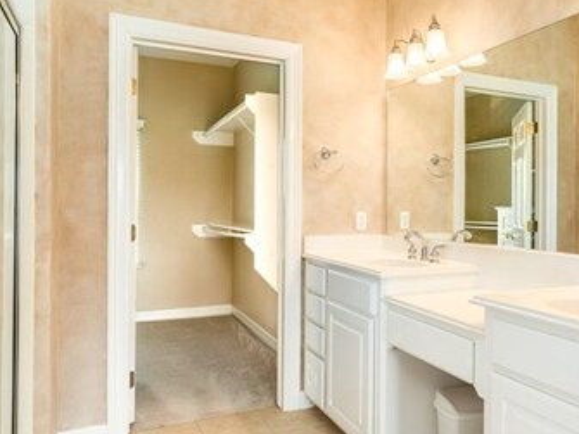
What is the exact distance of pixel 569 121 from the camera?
1741 millimetres

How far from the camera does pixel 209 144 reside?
5099mm

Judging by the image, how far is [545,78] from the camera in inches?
72.9

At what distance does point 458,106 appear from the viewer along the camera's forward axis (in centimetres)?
238

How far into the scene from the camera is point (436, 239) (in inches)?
97.7

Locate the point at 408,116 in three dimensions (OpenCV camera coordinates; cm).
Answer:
(70, -58, 277)

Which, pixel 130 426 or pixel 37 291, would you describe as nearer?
pixel 37 291

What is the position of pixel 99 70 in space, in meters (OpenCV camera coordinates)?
(-0.89, -0.70, 2.48)

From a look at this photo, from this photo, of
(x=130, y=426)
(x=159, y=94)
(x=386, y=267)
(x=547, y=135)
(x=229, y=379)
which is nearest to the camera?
(x=547, y=135)

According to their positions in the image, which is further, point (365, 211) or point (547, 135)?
point (365, 211)

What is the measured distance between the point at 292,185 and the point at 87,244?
3.46 ft

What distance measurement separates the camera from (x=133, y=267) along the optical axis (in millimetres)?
2527

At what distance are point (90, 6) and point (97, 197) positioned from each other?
0.91m

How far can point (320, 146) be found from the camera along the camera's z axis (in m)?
2.83

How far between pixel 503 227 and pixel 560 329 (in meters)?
1.03

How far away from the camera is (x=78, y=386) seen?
248 cm

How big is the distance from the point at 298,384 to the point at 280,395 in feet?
0.39

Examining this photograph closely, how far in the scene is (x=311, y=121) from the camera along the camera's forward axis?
2.81 meters

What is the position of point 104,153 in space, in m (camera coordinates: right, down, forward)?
(-0.86, -0.31, 2.48)

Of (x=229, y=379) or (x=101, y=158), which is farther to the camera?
(x=229, y=379)

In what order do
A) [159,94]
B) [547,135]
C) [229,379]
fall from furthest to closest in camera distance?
[159,94]
[229,379]
[547,135]

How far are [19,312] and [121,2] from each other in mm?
1495

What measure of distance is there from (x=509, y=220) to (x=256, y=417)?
66.0 inches
